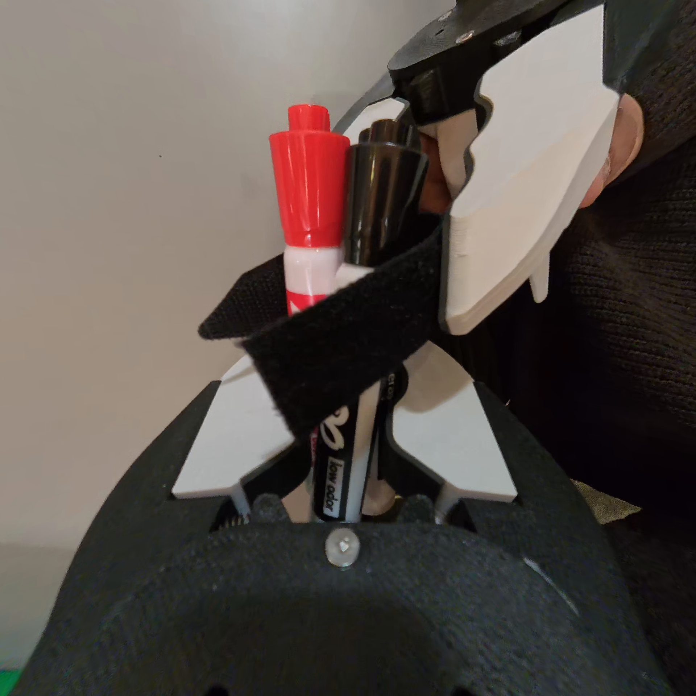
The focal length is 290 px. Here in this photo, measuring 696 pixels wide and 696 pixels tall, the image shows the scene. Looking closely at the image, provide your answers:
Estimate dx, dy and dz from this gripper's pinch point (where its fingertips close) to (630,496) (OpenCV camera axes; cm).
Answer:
(24.0, 13.4, 10.1)

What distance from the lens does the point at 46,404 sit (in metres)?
0.17

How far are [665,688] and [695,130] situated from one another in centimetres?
24.3

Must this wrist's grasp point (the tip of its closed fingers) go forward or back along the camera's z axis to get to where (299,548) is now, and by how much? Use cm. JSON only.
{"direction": "back", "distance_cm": 9.5}

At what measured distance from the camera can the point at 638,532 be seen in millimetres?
228

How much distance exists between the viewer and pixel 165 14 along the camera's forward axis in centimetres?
14.9

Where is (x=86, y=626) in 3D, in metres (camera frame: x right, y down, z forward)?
(-0.040, 0.042, 0.045)

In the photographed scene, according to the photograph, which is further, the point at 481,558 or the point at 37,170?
the point at 37,170

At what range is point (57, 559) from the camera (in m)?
0.18

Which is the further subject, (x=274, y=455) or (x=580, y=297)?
(x=580, y=297)

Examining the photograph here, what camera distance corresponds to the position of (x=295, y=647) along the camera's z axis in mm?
40

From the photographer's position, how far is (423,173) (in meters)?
0.06

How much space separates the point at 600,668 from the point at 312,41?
253 millimetres

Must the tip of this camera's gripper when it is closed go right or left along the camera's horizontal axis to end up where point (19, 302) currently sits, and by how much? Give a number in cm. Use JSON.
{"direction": "left", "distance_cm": 17.6}

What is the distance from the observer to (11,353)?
16.1cm

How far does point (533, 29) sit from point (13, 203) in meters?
0.24

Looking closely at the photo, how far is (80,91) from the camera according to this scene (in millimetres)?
147

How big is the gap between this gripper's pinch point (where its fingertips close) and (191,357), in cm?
10.2

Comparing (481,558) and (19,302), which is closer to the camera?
(481,558)

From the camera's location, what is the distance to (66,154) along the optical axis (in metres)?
0.15

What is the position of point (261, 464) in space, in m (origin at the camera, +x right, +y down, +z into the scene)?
(-0.020, 0.027, 0.067)

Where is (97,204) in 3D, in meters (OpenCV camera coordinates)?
(-0.135, -0.077, 0.157)

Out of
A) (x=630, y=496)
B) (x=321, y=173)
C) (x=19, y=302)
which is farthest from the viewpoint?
(x=630, y=496)

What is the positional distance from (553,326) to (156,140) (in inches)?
11.05

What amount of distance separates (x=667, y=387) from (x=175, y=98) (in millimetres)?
312

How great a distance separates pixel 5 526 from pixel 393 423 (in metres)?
0.25

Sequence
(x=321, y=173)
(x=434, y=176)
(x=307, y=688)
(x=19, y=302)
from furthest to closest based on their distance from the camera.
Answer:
(x=19, y=302) → (x=434, y=176) → (x=321, y=173) → (x=307, y=688)
